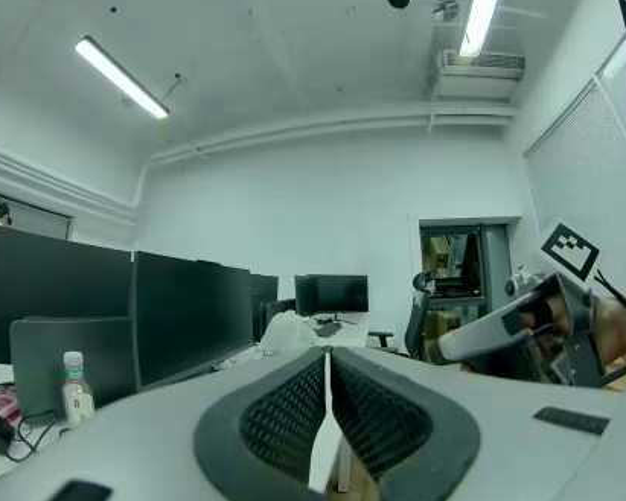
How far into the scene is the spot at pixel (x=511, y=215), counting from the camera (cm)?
195.1 centimetres
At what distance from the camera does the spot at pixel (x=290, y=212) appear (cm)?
256.7 centimetres
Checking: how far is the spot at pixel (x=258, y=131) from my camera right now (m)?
2.482 metres
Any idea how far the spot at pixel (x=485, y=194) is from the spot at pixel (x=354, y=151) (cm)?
153.6 centimetres
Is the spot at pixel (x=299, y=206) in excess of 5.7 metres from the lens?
no
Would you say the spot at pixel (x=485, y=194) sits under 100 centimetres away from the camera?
no
